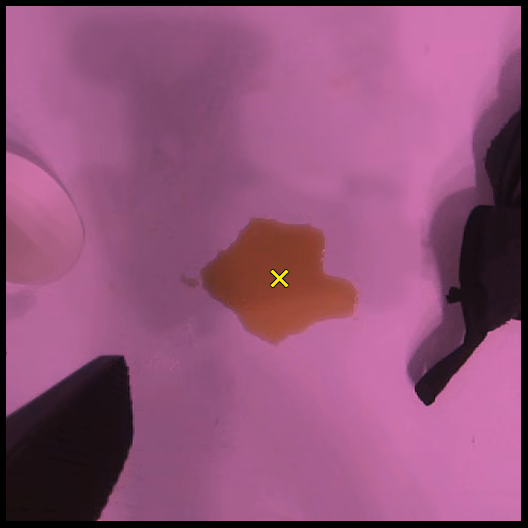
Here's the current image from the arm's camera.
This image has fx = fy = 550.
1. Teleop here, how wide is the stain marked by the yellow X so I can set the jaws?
5.9 cm.
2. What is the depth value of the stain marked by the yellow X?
27.0 cm.
